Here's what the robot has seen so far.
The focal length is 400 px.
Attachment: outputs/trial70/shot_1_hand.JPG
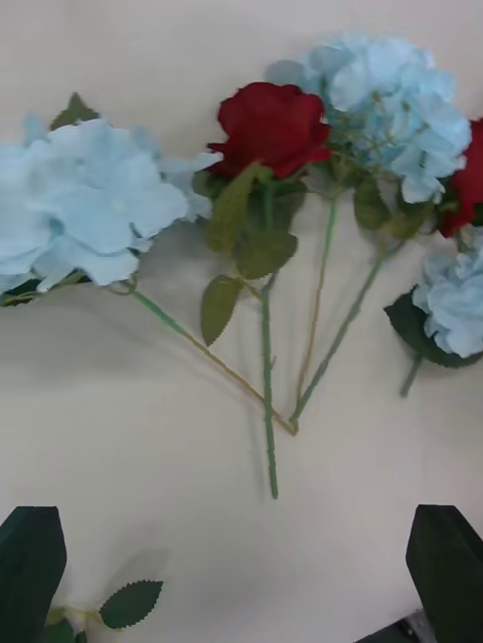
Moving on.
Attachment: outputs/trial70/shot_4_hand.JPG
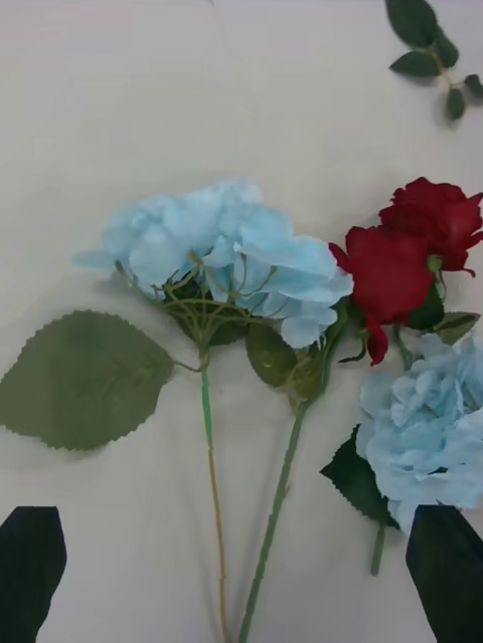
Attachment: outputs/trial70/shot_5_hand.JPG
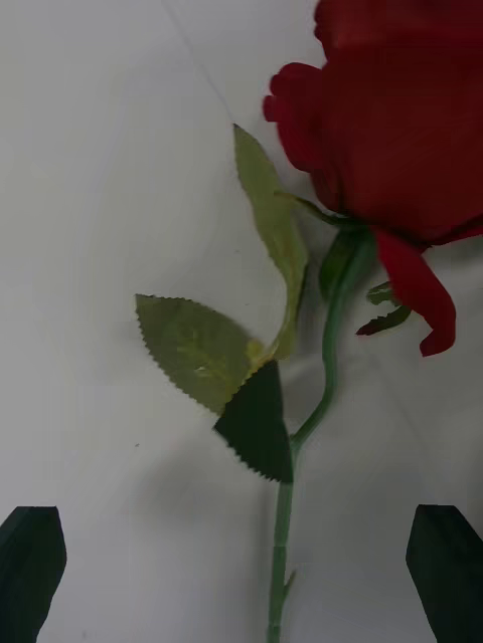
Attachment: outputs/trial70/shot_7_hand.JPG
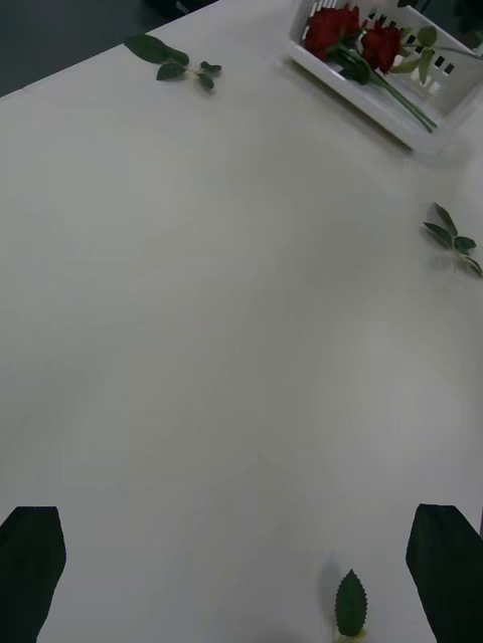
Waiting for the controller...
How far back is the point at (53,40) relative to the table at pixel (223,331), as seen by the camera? Looks like 1308 millimetres.
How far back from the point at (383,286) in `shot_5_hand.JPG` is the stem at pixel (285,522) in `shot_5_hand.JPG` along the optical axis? 44 millimetres farther.
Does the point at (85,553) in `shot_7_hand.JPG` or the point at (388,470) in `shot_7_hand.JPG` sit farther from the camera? I think the point at (388,470) in `shot_7_hand.JPG`.
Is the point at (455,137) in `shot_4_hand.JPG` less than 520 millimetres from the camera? yes
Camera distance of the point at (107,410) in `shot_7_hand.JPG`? Depth: 345 millimetres.
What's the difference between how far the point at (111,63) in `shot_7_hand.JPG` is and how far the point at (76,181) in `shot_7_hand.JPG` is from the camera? 121 millimetres.
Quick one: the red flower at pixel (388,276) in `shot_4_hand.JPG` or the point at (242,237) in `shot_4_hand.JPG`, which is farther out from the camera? The red flower at pixel (388,276) in `shot_4_hand.JPG` lies farther out.
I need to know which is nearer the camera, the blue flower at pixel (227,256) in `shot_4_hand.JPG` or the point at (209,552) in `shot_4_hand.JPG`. Pretty sure it's the blue flower at pixel (227,256) in `shot_4_hand.JPG`.
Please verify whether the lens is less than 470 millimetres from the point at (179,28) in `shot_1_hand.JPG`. yes
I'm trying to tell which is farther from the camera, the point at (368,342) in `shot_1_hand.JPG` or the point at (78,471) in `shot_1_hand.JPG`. The point at (368,342) in `shot_1_hand.JPG` is farther.
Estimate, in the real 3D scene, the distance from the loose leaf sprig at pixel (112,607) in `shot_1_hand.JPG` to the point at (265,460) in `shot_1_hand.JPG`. Just about 151 millimetres.
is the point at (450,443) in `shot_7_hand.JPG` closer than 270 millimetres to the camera no
